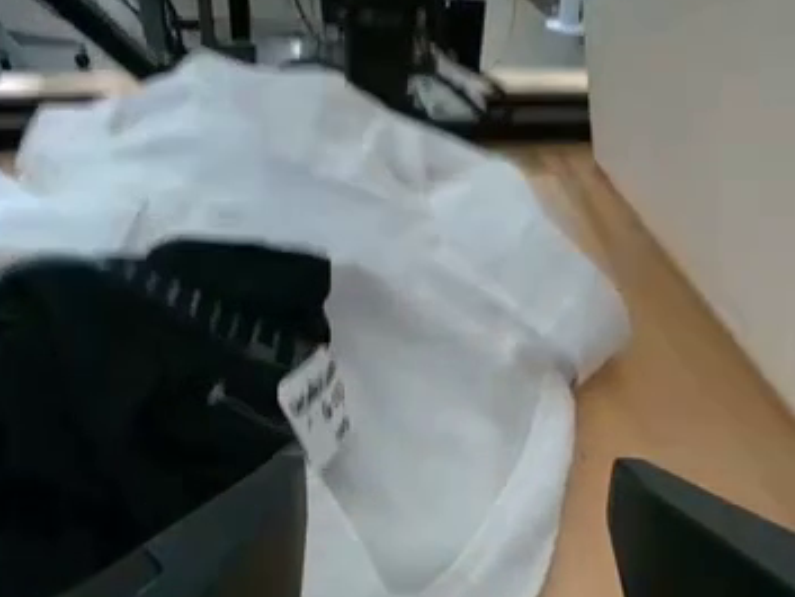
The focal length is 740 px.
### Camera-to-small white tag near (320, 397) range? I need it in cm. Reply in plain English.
Somewhere near 27.6 centimeters.

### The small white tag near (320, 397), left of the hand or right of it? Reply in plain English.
From what I can see, left.

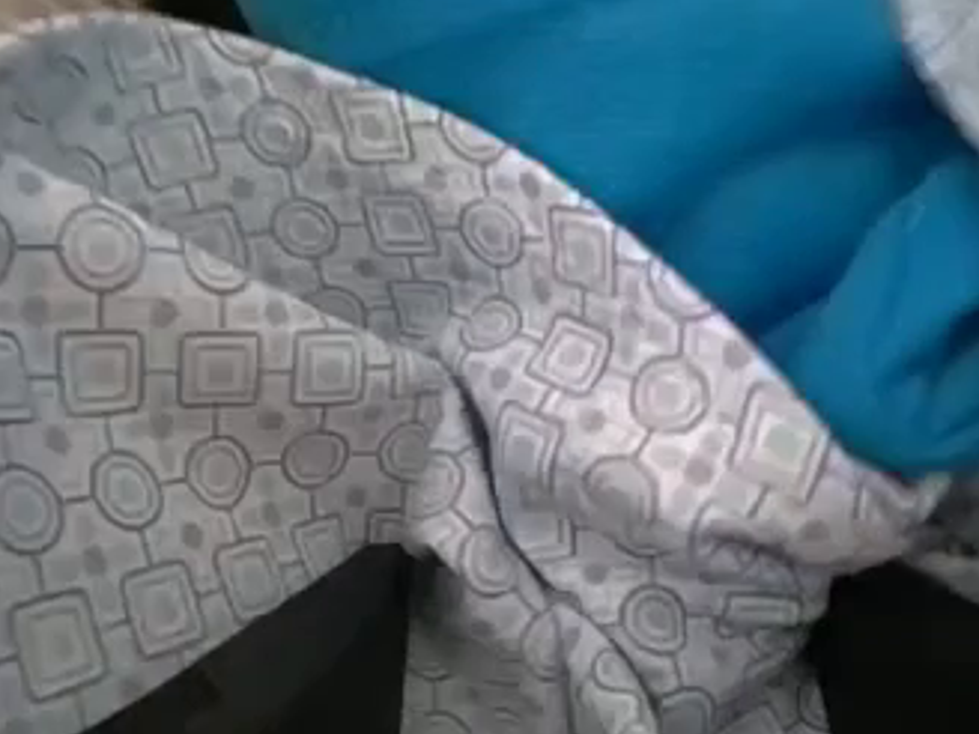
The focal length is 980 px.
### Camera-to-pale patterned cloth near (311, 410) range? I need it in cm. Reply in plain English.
Somewhere near 10.5 centimeters.

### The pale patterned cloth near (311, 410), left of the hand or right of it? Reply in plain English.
From what I can see, left.

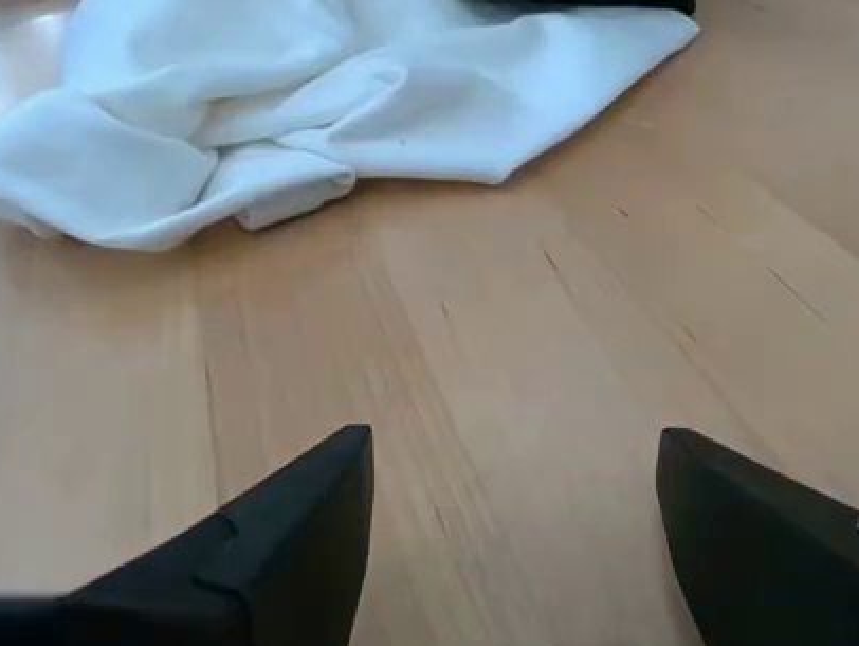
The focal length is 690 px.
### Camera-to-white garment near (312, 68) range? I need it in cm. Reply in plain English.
Somewhere near 21.4 centimeters.

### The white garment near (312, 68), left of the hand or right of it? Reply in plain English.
From what I can see, left.

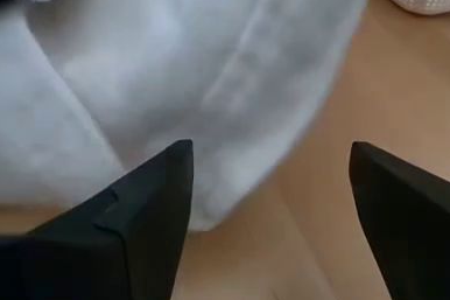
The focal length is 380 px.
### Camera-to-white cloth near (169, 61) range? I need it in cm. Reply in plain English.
Somewhere near 11.2 centimeters.

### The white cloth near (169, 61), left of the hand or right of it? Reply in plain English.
From what I can see, left.

